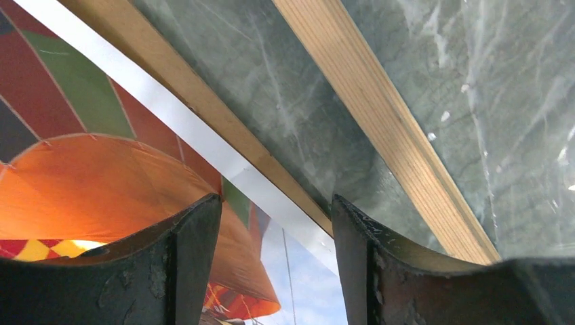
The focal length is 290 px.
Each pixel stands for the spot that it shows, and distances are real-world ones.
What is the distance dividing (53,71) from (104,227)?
91 millimetres

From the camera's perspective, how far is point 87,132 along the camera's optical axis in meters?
0.151

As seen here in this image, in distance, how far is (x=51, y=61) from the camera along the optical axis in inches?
5.37

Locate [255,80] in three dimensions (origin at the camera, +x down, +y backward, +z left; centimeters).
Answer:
(-3.8, -13.2, 1.4)

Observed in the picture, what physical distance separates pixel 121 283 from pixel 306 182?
101 millimetres

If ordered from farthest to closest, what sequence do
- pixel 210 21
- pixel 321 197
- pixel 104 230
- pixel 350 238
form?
1. pixel 104 230
2. pixel 321 197
3. pixel 210 21
4. pixel 350 238

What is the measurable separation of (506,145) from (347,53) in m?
0.082

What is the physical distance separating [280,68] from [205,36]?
3.6 centimetres

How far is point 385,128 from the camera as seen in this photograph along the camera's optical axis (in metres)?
0.131

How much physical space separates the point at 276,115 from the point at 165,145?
59 millimetres

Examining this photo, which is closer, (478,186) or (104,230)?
(478,186)

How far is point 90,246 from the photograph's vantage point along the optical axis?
0.611ft

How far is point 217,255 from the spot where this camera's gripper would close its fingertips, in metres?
0.055

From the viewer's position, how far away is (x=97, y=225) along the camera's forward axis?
0.178 meters

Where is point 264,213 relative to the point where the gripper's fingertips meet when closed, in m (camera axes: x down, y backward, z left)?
(0.009, -0.007, 0.006)

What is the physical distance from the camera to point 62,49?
0.133 metres

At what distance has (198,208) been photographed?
116mm

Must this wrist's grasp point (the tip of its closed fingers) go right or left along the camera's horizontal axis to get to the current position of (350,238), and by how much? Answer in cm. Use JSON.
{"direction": "right", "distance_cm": 2.9}

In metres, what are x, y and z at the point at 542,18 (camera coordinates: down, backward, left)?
(-0.054, -0.108, -0.095)

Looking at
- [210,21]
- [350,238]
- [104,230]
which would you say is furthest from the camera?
[104,230]

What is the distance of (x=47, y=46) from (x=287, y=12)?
111 mm

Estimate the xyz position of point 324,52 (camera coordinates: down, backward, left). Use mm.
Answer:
(-47, -122, -16)

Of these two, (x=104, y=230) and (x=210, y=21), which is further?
(x=104, y=230)

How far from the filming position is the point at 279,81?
131 mm

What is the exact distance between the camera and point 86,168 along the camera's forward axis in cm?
16.1

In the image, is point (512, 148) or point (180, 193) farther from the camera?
point (180, 193)

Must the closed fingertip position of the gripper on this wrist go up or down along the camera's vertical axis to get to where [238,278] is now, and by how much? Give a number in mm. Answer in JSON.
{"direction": "down", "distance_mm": 52}
